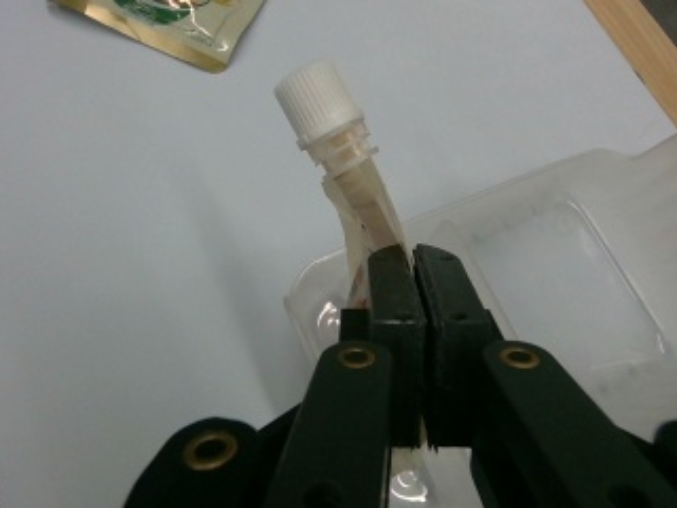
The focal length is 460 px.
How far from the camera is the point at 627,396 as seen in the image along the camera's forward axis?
10.55 inches

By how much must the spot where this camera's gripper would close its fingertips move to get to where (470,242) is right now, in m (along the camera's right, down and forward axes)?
(0.069, -0.014, 0.181)

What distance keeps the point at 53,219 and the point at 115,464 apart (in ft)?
0.459

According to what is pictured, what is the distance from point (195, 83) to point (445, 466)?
281 millimetres

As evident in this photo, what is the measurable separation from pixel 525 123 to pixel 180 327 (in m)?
0.273

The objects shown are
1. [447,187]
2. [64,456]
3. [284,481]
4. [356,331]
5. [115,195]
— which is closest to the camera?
[284,481]

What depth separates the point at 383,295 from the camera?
0.288ft

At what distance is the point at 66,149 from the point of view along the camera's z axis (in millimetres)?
288

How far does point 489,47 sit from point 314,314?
257mm

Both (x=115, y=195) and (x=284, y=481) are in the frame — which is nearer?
(x=284, y=481)

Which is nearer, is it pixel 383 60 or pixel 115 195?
pixel 115 195

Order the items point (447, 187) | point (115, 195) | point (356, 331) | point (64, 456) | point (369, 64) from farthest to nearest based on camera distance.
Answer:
point (369, 64), point (447, 187), point (115, 195), point (64, 456), point (356, 331)

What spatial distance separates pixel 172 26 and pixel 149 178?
0.110 m

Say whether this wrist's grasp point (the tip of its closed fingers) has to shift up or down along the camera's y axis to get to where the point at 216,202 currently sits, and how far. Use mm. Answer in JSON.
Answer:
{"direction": "up", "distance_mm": 38}

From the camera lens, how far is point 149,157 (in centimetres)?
29.1

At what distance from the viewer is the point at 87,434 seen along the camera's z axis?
0.237 m

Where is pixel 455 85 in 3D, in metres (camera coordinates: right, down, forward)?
(0.088, -0.125, 0.336)

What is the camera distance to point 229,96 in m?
0.312

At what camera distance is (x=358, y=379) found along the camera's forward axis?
67mm

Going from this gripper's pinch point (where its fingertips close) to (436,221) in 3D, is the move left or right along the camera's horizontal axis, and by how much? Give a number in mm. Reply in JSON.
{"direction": "right", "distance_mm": 47}

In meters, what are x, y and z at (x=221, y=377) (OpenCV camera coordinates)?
(-0.062, 0.066, 0.251)

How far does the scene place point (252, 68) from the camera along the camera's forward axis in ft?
1.056

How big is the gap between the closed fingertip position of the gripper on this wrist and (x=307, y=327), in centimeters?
14.4

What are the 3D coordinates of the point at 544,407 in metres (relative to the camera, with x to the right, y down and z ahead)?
(0.027, 0.020, 0.058)

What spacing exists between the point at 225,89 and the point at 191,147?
0.049 meters

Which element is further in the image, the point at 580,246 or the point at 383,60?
the point at 383,60

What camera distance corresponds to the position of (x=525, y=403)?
5.9 centimetres
